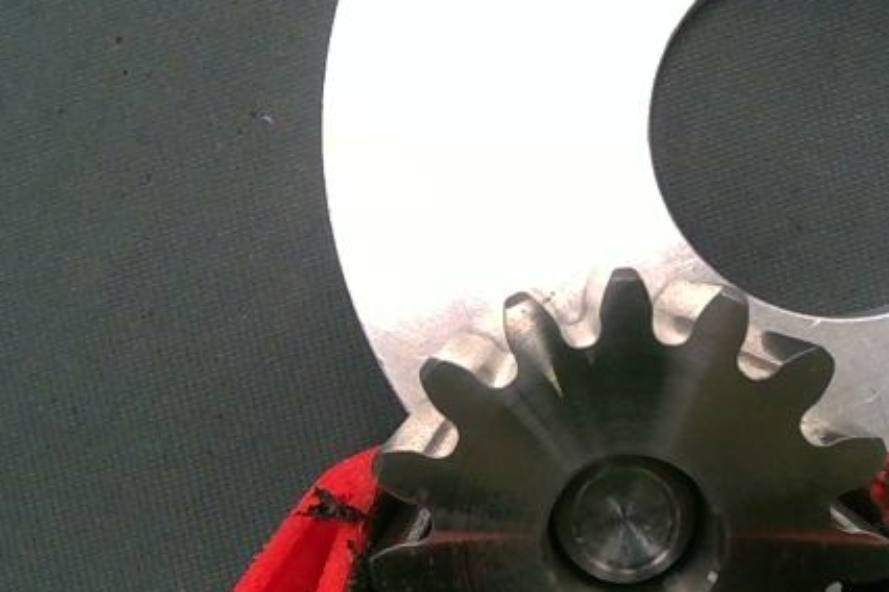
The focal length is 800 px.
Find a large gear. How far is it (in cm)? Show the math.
Pixel: (631, 553)
Edges: (403, 521), (858, 521)
Size in pixels = 858 - 403 = 455 px
Actual size ≈ 4.3 cm
Depth = focal length · actual size / size in pixels = 800 · 4.3 / 455 = 7.6 cm
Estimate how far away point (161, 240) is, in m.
0.117
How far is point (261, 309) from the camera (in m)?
0.117
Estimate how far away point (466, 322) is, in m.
0.111
